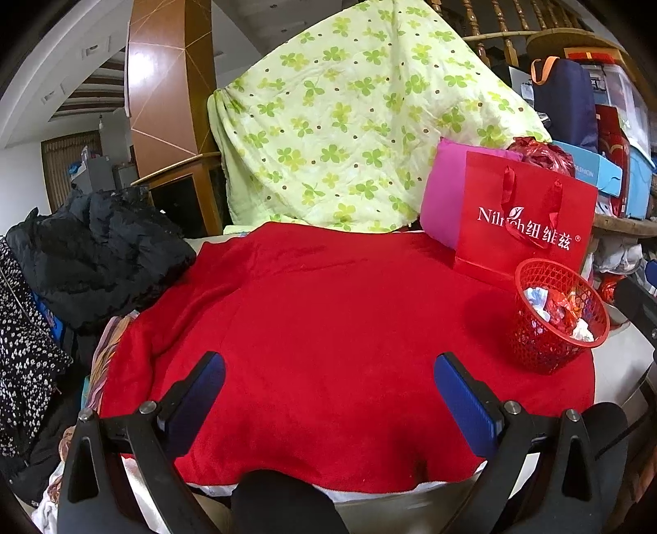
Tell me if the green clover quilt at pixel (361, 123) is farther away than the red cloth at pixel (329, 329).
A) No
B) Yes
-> B
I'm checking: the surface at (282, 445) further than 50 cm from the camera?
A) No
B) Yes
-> A
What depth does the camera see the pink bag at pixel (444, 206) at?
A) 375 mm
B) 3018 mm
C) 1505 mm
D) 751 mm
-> D
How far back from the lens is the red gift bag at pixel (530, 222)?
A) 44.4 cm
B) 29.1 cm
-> A
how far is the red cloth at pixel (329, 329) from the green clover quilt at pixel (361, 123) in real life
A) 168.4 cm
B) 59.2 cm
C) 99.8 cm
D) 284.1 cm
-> C
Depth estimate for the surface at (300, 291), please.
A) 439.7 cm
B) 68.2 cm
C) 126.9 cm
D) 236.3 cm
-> B
